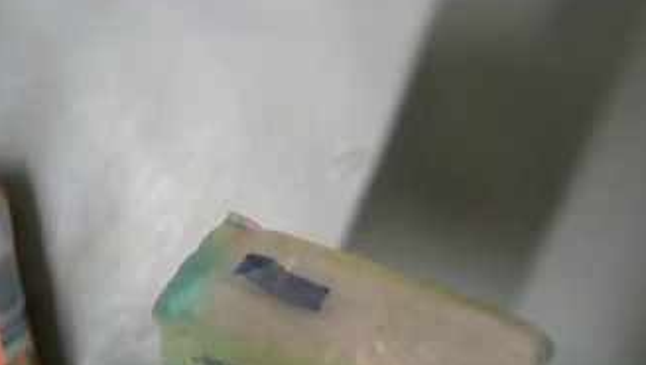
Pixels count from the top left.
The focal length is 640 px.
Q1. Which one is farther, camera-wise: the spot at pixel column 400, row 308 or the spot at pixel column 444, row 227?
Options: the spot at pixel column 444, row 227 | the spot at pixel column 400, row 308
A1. the spot at pixel column 444, row 227

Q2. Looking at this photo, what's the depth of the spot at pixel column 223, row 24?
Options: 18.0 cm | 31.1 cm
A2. 18.0 cm

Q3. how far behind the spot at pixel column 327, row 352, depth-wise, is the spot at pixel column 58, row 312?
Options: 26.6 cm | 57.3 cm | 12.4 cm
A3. 12.4 cm

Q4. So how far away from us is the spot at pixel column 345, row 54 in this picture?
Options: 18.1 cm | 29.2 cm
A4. 18.1 cm

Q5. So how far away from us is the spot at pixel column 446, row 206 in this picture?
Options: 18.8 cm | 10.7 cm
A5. 18.8 cm

